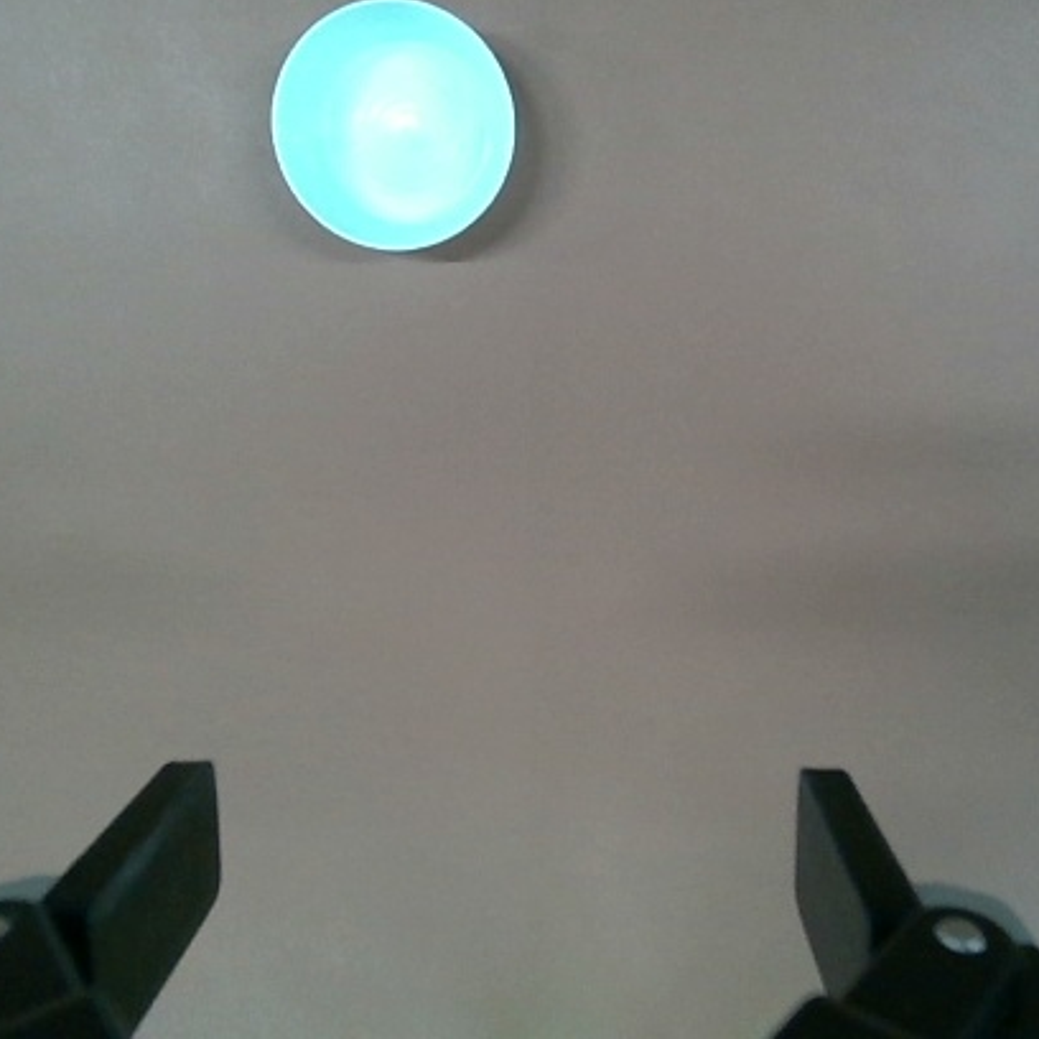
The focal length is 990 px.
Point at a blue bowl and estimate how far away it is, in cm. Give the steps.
Location: (390, 110)
Edges: (273, 124), (513, 124)
Size in pixels = 513 - 273 = 240 px
Physical size ≈ 11.8 cm
Distance from the camera = focal length × physical size / size in pixels = 990 × 11.8 / 240 = 48.7 cm
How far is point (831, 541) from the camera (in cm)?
55.8
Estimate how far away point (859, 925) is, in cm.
11.5
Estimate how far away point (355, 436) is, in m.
0.553
